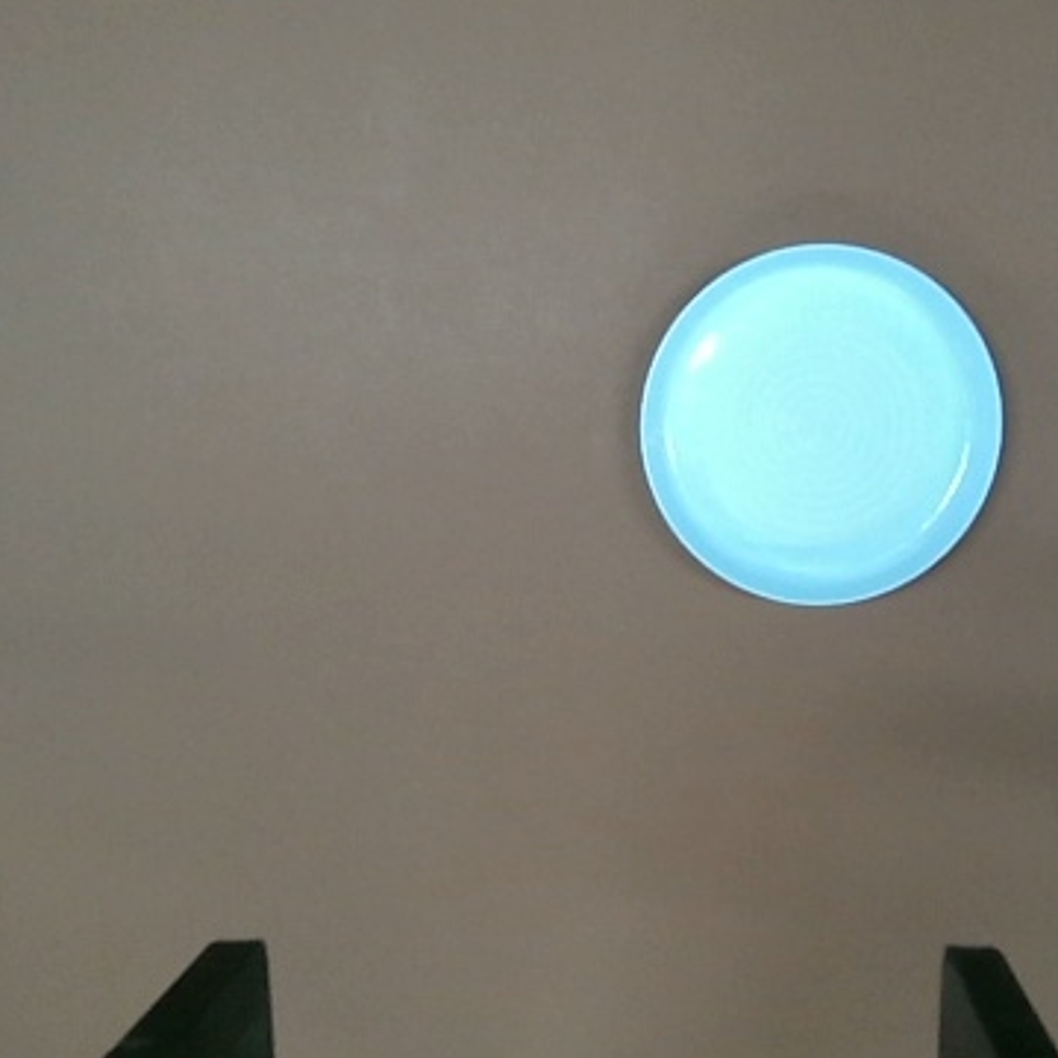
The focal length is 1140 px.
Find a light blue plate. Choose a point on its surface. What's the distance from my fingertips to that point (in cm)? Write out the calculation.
Where the fingertips would meet: at (605, 1010), depth ~ 16.4 cm
Light blue plate: at (821, 404), depth ~ 59.8 cm
Ahead = object depth - fingertip depth = 59.8 - 16.4 = 43.4 cm
Right of the fingertips ~ 8.6 cm
Down from the fingertips ~ -15.4 cm
Total distance = sqrt(ahead**2 + right**2 + down**2) = sqrt(43.4**2 + 8.6**2 + (-15.4)**2) = 46.8 cm
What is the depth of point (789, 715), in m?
0.635
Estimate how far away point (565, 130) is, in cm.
59.6
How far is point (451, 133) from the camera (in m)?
0.602
